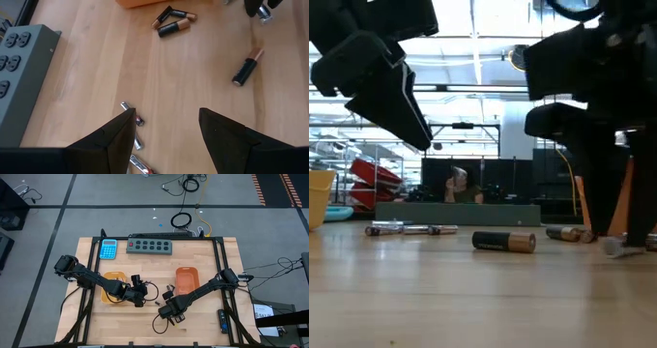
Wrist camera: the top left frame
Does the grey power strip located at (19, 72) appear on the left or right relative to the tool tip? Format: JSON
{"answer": "left"}
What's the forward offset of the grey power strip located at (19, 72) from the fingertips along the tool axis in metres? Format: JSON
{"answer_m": 0.172}
